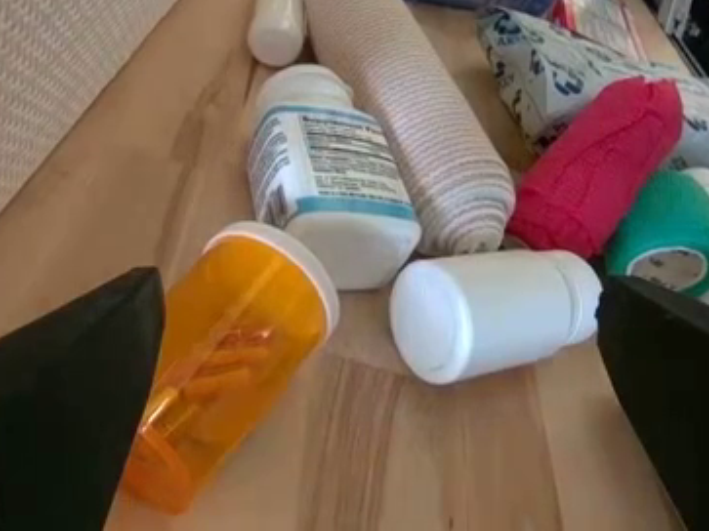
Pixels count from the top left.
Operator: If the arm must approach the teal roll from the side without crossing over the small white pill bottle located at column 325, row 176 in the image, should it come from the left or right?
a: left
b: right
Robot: b
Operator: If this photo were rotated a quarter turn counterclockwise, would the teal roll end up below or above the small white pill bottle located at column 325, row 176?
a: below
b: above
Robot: b
